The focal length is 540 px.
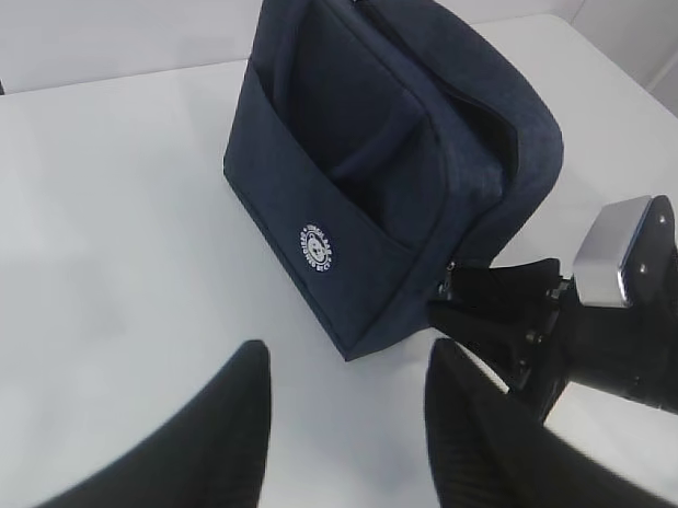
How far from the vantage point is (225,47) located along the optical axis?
21.51 inches

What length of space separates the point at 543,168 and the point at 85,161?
0.353 m

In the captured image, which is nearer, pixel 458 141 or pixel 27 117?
pixel 458 141

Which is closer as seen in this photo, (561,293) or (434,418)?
(434,418)

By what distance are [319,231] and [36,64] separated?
1.009 feet

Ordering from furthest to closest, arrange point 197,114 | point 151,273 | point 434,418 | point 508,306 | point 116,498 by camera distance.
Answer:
point 197,114
point 151,273
point 508,306
point 434,418
point 116,498

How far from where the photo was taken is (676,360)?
0.769 ft

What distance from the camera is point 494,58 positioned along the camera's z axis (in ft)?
1.057

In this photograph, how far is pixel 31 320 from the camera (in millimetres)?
363

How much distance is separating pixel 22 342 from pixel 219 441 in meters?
0.334

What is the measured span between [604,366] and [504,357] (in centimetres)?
5.0

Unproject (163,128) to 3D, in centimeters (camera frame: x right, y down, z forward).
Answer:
(-15.7, -11.3, 48.2)

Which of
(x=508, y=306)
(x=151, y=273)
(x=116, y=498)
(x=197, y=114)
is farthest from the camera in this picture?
(x=197, y=114)

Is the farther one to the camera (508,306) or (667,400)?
(508,306)

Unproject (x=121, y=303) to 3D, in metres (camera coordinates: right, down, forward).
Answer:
(-0.154, 0.035, 0.384)

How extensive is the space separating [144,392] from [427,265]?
201mm

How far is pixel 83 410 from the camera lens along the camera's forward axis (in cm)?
34.1

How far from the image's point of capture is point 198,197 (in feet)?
1.476

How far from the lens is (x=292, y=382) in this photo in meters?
0.381

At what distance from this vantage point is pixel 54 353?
355 millimetres

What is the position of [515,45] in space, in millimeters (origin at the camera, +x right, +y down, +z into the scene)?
(230, -273, 700)

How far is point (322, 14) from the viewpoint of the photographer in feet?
0.981

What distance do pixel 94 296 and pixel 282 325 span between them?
13.3cm
